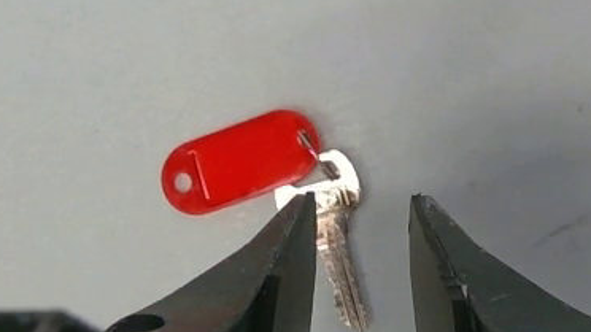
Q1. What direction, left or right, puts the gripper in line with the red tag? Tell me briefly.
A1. Should be left.

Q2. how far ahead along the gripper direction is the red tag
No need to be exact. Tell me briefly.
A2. About 0.03 meters, forward only.

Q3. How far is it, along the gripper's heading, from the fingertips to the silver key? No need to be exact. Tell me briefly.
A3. Around 0.02 meters to go.

